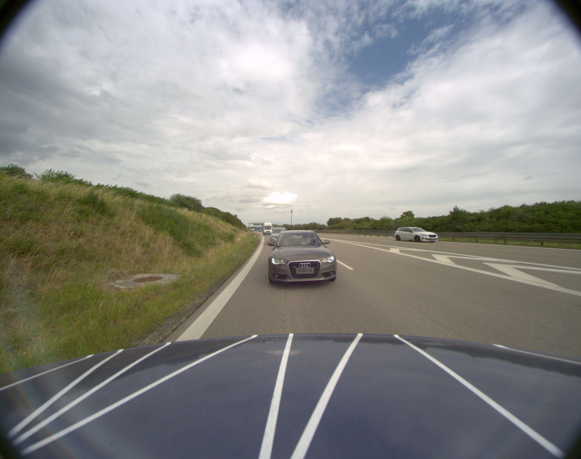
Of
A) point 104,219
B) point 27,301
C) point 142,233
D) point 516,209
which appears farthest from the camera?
point 516,209

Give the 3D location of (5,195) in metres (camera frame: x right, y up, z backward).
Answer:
(-10.24, 1.30, -7.30)

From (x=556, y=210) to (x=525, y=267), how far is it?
34174 millimetres

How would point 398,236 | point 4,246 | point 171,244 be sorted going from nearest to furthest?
point 4,246
point 171,244
point 398,236

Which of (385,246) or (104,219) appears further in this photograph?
(385,246)

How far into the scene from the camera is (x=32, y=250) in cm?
580

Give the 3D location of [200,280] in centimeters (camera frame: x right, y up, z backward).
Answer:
(-265, -141, -591)

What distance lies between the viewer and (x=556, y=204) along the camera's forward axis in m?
28.1

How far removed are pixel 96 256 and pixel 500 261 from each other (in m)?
15.7

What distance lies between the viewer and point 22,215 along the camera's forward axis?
718 centimetres

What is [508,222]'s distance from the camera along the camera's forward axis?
31.2 metres

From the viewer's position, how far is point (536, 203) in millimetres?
31277

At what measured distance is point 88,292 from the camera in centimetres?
511

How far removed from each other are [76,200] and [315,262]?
476 inches

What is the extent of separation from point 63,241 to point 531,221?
47617mm

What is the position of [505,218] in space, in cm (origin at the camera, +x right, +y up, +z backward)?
(3467, 217, -3306)

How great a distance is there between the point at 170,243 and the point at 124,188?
21.0 metres

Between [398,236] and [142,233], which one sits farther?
[398,236]

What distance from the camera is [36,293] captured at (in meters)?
4.81

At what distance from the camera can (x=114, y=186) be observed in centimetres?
2427

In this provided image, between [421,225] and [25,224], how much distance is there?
181 ft

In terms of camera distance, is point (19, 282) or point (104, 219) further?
point (104, 219)

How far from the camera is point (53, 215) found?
8023 mm
